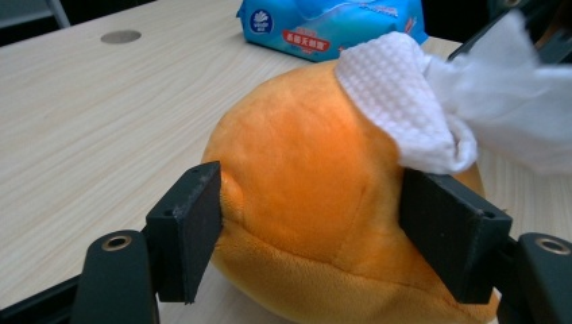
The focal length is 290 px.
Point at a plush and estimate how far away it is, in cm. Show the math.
Location: (316, 253)
Edge pixels: (242, 290), (401, 185)
Span in pixels = sqrt((401 - 242)^2 + (290 - 185)^2) = 191 px
Real span ≈ 6.2 cm
Depth = focal length * real span / span in pixels = 290 * 6.2 / 191 = 9.4 cm
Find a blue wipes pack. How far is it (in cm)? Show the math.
Location: (308, 29)
Edge pixels: (243, 31), (424, 31)
Span in pixels = 424 - 243 = 181 px
Real span ≈ 22.2 cm
Depth = focal length * real span / span in pixels = 290 * 22.2 / 181 = 35.6 cm
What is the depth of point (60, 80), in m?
0.299
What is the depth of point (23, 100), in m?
0.270
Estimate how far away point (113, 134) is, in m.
0.240
